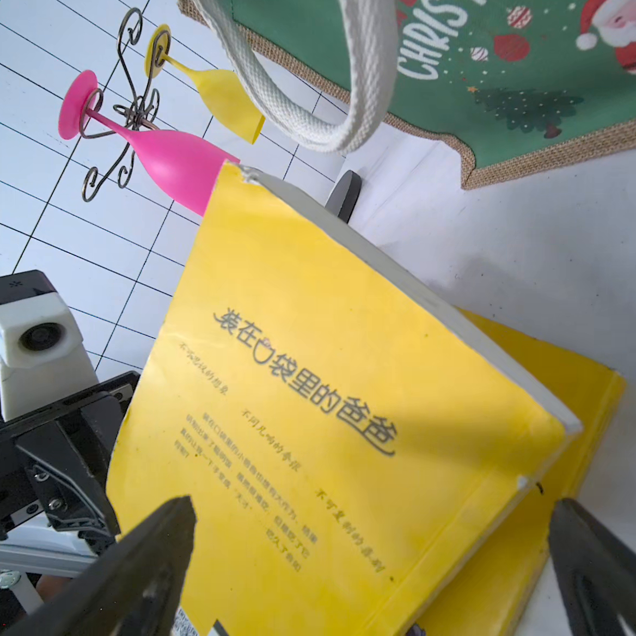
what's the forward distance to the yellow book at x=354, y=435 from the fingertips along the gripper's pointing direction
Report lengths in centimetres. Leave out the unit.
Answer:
2.7
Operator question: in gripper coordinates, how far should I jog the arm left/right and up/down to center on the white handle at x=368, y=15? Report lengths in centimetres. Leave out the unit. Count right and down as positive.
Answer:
[-0.2, -11.3]
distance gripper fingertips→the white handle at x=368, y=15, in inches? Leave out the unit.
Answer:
5.3
